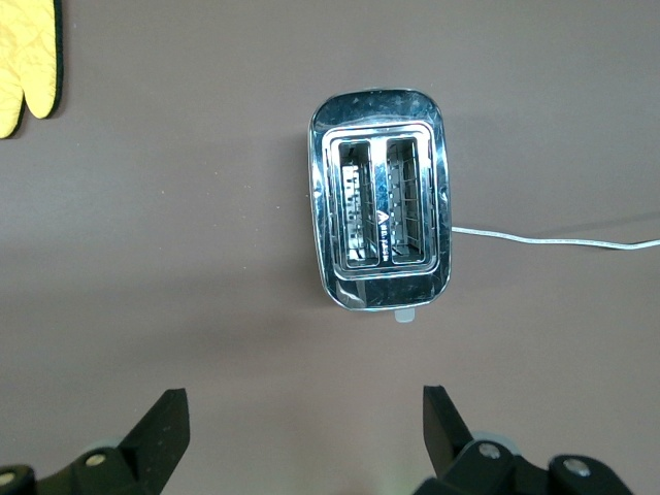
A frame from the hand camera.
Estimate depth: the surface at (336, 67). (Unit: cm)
Around 60.1 cm.
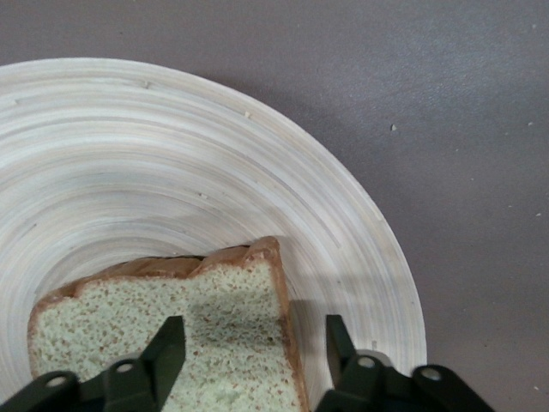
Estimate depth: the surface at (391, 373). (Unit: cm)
Around 11.0 cm.
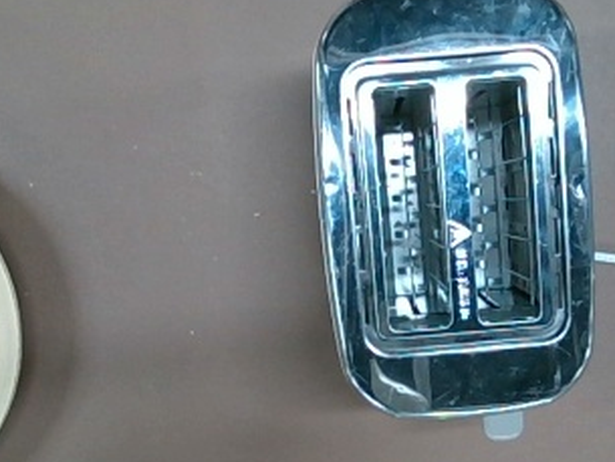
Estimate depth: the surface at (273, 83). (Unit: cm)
Around 62.8 cm.
